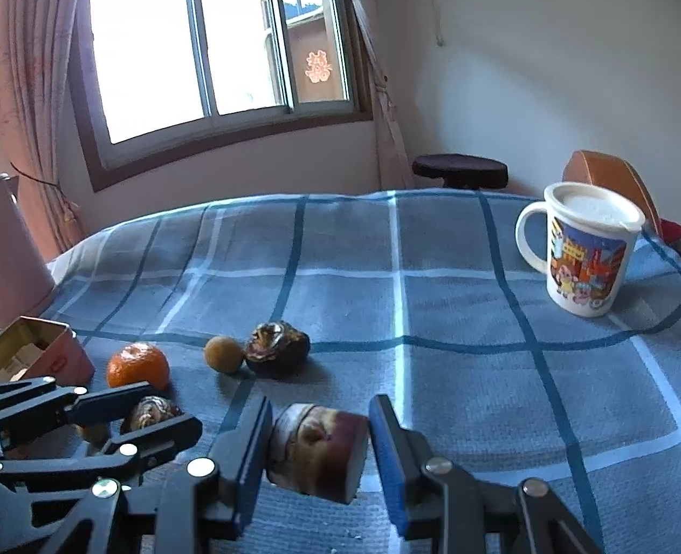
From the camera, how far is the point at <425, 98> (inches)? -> I'd say 86.4 in.
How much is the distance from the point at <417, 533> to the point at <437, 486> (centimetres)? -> About 1.3 cm.
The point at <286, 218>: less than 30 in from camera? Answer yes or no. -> Yes.
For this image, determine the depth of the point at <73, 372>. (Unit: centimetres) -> It's 19.9 cm away.
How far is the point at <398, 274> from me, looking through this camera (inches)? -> Roughly 12.3 in from the viewpoint.
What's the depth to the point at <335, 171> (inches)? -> Somewhere near 79.9 in.
